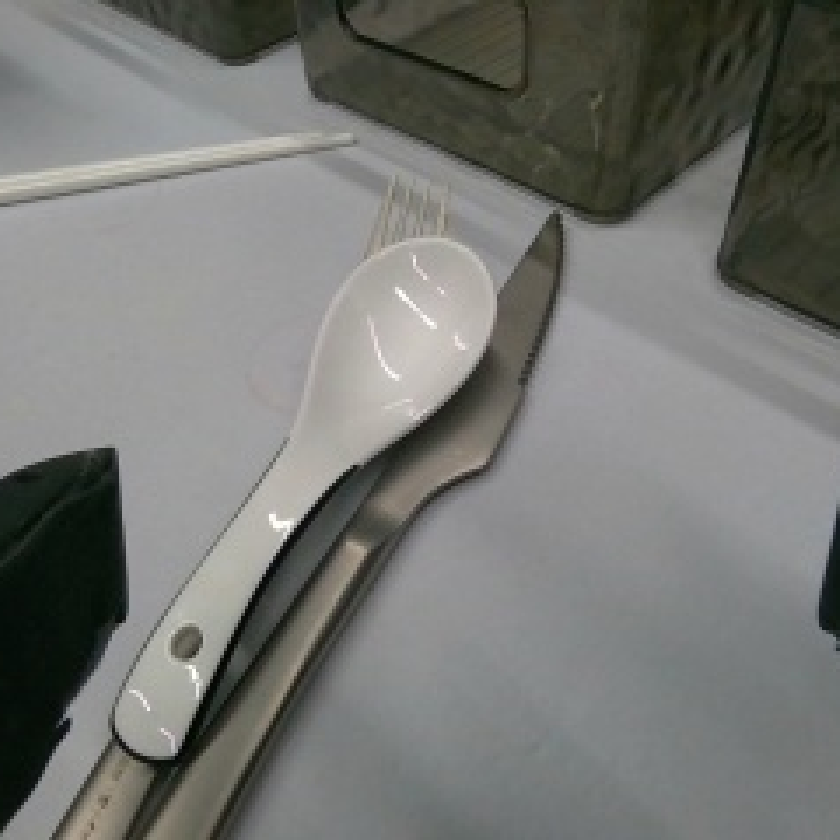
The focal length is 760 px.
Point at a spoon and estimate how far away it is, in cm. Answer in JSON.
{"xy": [407, 323], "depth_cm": 18.7}
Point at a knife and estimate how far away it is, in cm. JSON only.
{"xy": [141, 799], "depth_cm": 13.3}
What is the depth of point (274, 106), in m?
0.301
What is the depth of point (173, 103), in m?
0.313
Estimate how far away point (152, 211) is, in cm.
26.2
